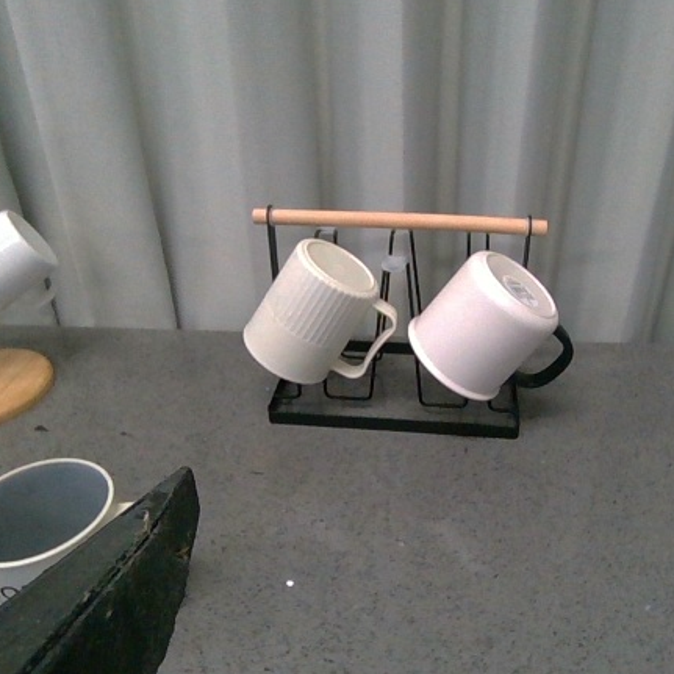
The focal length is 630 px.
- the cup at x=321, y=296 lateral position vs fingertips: left by 6.2 cm
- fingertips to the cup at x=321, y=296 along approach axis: 35.8 cm
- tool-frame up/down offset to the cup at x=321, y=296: down by 13.9 cm
